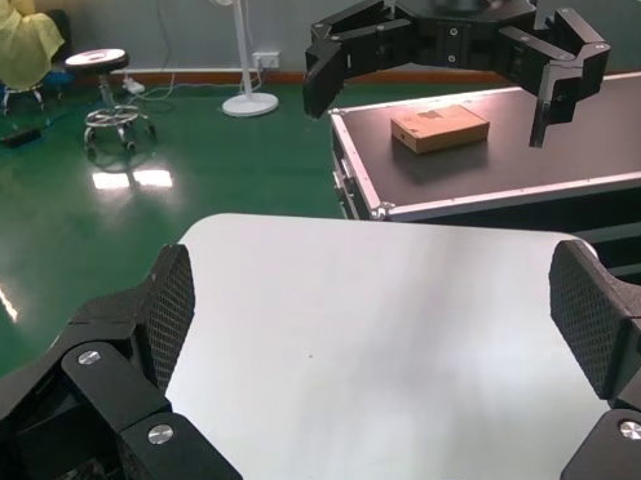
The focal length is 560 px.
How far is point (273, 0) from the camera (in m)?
3.341
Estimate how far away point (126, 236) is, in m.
2.335
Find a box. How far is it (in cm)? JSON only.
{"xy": [430, 130], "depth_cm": 163.0}
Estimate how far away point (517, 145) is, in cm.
163.2
